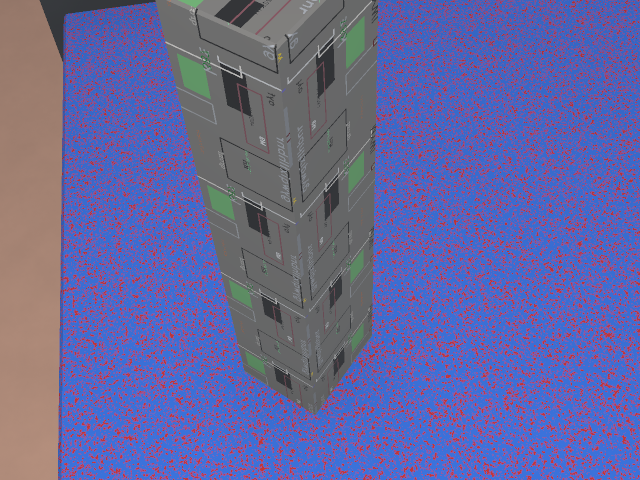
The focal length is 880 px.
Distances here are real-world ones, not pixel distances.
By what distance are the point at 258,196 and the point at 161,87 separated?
24.3 cm

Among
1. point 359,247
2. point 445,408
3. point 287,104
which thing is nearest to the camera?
point 287,104

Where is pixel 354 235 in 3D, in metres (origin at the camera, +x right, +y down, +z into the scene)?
(0.012, -0.002, 0.304)

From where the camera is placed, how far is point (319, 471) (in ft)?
1.151

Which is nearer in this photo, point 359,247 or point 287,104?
point 287,104

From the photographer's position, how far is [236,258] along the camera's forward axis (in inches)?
11.67

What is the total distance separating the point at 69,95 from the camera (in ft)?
1.566

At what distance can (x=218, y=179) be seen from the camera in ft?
0.861

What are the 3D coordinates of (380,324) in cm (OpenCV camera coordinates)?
(2.7, 3.7, 38.8)

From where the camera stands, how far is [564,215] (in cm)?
41.9

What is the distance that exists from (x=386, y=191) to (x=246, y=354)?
0.388 feet

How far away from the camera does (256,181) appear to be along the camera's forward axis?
0.819 ft

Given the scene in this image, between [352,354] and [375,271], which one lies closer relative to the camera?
[352,354]

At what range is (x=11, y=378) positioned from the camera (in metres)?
1.135

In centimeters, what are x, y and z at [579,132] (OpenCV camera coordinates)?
(13.2, -5.5, 44.8)

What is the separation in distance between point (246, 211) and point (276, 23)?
77mm

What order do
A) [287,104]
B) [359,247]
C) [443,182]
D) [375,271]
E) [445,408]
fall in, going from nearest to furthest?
[287,104] < [359,247] < [445,408] < [375,271] < [443,182]

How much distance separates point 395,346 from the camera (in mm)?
382

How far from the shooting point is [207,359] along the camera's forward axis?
15.03 inches

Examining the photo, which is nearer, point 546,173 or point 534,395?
point 534,395

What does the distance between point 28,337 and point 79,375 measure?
0.842 metres

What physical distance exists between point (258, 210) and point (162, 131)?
213 millimetres
